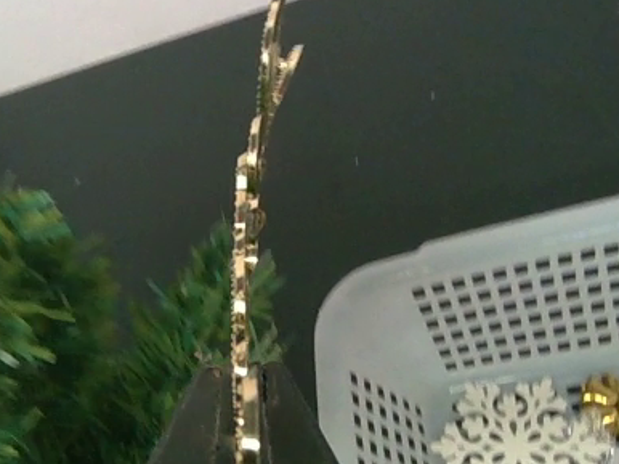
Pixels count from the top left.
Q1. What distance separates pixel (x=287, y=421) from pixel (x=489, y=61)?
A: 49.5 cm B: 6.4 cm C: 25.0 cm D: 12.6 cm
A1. A

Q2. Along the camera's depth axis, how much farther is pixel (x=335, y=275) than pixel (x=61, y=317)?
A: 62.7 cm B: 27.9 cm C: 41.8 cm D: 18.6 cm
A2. B

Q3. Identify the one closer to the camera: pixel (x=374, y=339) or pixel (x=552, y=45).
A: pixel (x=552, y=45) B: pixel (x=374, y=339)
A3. B

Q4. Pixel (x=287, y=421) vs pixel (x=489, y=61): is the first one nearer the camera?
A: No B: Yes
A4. B

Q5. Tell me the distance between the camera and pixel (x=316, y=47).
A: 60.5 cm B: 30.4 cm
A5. A

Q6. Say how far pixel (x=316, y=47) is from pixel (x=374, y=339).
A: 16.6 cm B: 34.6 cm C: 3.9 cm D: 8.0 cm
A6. B

